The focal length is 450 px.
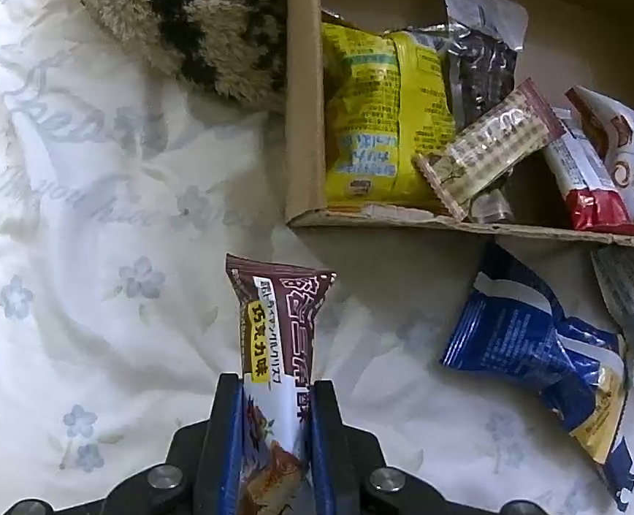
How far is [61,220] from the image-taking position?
200 mm

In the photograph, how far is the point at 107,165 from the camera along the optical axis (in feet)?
0.714

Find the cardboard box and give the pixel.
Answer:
[302, 30]

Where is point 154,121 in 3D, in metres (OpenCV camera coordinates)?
(-0.089, -0.077, 0.231)

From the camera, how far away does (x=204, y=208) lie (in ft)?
0.704

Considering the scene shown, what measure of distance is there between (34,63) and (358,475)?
0.996 ft

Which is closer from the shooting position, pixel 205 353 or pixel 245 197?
pixel 205 353

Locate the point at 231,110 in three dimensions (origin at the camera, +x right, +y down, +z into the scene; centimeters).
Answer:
(-4.6, -8.1, 23.6)

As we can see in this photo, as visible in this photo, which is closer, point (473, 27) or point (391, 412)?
point (391, 412)

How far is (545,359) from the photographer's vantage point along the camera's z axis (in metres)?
0.181

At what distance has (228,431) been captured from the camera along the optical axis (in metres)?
0.088

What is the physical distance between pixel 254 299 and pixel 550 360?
0.144 metres

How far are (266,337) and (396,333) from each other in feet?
0.375

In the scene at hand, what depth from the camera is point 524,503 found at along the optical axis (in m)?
0.066

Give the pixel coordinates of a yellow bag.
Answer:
(373, 117)

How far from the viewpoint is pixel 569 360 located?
180mm

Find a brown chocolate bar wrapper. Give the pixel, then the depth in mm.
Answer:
(278,322), 108 mm

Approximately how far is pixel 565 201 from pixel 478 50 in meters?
0.093

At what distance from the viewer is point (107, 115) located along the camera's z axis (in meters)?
0.228

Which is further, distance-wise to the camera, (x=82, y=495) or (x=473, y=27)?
(x=473, y=27)
